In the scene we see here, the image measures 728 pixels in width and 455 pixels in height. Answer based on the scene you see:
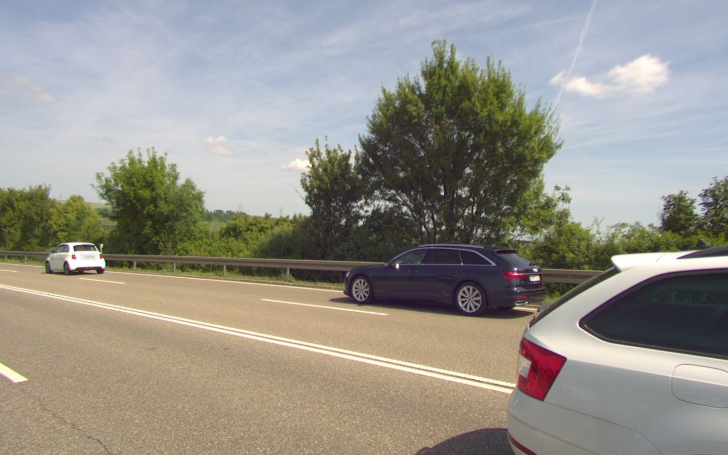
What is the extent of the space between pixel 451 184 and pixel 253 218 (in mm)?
12813

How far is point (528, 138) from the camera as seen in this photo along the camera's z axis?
15076mm

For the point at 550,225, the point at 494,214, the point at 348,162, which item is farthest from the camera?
the point at 348,162

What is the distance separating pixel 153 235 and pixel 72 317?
20915 mm

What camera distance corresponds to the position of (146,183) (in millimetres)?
29624

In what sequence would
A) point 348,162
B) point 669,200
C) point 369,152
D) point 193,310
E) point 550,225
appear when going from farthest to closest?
point 348,162 > point 369,152 > point 550,225 > point 669,200 > point 193,310

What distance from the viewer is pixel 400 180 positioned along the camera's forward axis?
17474mm

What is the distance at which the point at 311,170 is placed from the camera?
21.0 metres

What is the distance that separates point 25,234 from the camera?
137 ft

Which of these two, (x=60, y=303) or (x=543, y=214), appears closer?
(x=60, y=303)

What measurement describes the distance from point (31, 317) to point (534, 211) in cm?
1453

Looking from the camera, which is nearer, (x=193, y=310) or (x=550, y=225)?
(x=193, y=310)

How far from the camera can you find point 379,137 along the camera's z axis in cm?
1769

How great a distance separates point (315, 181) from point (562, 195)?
9372 millimetres

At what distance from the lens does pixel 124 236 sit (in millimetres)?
30566

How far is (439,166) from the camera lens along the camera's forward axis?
16341 millimetres

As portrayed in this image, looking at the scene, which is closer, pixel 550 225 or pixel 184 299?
pixel 184 299

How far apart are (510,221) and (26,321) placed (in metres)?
13.2

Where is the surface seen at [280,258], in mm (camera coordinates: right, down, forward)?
(-3720, 1347, 21637)

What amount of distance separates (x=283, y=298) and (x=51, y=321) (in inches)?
221

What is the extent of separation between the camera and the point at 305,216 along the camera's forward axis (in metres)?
23.4

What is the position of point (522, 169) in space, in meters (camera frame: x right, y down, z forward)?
(5.31, -1.89, 16.37)

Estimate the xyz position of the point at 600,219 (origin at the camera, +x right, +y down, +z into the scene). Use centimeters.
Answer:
(652, -22, 1355)
